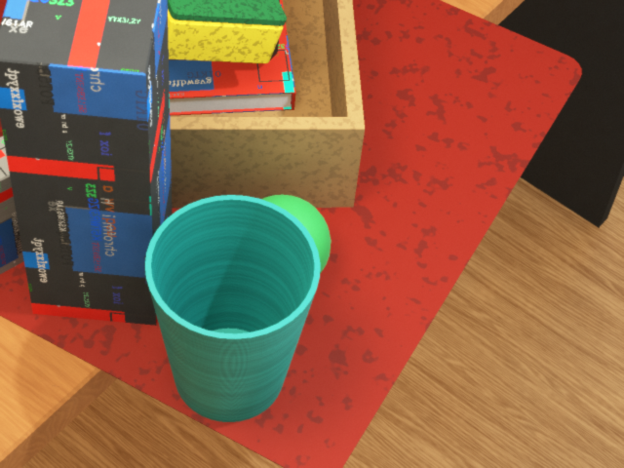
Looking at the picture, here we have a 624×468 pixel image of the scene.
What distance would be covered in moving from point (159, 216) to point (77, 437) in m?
0.775

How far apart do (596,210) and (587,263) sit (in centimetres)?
6.6

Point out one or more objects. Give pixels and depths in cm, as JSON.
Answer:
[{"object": "cup", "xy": [231, 291], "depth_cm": 81.1}]

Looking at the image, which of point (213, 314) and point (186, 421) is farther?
point (186, 421)

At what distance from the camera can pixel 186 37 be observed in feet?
2.787

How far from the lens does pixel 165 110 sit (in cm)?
76.8

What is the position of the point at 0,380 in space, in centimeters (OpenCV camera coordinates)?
(-17.4, 8.2, 81.0)

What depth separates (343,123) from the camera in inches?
33.01

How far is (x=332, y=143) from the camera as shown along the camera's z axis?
84.6cm

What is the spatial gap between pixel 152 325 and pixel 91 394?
5.3 centimetres

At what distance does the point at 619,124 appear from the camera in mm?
1589

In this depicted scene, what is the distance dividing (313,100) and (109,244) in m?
0.221

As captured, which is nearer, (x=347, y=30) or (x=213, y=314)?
(x=213, y=314)

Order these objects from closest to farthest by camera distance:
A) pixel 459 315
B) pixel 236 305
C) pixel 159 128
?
pixel 159 128 < pixel 236 305 < pixel 459 315

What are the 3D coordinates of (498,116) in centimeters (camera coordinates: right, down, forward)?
(12.2, -7.7, 94.9)

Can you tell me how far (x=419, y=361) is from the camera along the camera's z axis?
1.599m

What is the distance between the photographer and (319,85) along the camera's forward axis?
95.1 cm

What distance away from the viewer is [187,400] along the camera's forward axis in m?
0.799
